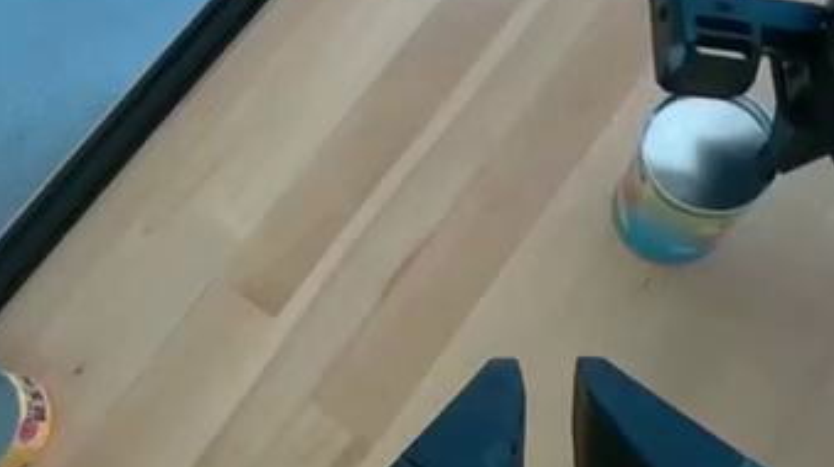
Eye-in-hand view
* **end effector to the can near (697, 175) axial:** 27.6 cm
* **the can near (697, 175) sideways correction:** Right: 9.9 cm
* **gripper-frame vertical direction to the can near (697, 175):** Down
